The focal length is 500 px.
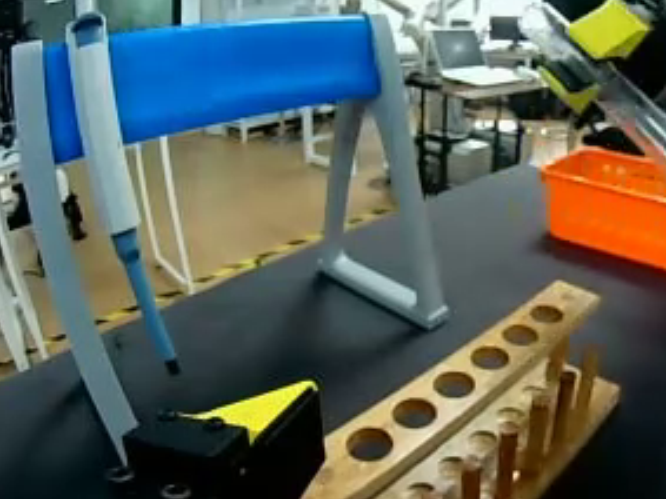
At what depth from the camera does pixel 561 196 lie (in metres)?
0.548

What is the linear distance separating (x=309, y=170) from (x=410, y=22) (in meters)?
1.306

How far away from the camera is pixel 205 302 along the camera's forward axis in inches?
20.33

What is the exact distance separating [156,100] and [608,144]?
2245 millimetres

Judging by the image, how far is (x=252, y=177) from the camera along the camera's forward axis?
3519mm

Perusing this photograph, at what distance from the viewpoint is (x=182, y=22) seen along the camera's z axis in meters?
5.416

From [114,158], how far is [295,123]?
15.252 ft

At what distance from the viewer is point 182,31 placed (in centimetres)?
29.8

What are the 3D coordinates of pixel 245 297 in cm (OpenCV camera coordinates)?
(-9.3, 5.0, 52.3)

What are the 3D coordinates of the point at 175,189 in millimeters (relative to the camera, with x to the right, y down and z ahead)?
(-1146, -391, 3438)

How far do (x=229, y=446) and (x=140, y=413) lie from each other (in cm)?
33.8

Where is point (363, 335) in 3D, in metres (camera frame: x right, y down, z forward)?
(0.026, 0.077, 0.446)

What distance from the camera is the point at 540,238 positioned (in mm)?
584

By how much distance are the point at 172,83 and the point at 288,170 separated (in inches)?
131.62

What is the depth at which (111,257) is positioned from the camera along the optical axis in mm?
2522

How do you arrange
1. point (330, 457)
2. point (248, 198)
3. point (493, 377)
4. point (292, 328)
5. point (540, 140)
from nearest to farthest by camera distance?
point (330, 457) < point (493, 377) < point (292, 328) < point (248, 198) < point (540, 140)

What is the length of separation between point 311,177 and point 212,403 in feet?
10.273

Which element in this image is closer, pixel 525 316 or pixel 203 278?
pixel 525 316

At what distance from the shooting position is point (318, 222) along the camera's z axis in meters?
2.732

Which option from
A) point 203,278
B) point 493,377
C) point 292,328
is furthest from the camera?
point 203,278

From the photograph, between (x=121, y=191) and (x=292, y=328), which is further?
(x=292, y=328)

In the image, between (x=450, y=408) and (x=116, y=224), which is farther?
(x=116, y=224)

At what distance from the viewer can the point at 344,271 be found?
1.734ft
